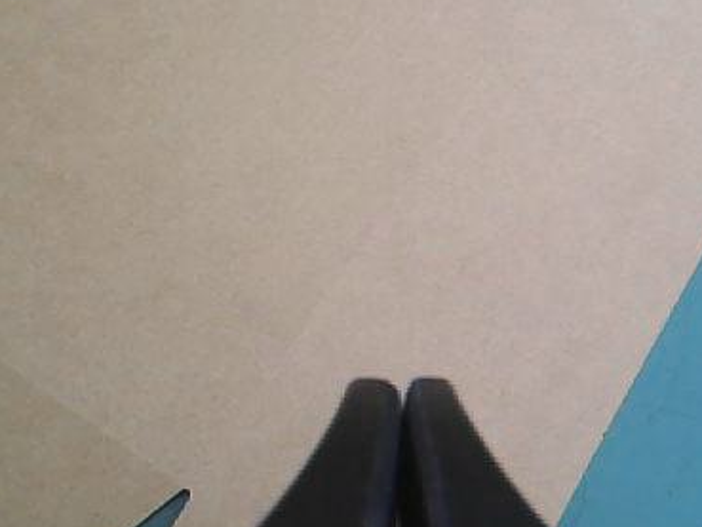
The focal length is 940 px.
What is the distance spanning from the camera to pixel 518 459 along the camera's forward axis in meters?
0.301

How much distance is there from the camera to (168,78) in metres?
0.323

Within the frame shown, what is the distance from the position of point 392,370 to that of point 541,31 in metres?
0.140

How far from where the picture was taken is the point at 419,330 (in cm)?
30.9

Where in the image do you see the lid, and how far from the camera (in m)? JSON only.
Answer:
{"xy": [354, 130], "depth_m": 0.326}

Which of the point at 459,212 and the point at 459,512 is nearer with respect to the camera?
the point at 459,512

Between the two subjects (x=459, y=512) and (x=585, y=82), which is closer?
(x=459, y=512)

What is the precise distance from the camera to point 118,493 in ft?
0.939

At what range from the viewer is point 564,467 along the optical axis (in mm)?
302

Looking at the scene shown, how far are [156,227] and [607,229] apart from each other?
154 mm

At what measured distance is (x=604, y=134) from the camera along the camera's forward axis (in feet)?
1.103

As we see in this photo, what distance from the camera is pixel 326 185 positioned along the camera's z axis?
319 mm

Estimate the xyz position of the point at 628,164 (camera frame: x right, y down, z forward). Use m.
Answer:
(0.100, -0.036, 0.334)

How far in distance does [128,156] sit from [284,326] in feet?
0.253

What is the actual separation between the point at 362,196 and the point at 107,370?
0.324 feet

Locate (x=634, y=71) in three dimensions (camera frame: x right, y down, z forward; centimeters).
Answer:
(10.6, -7.2, 34.5)

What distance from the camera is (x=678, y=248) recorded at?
32.7 cm
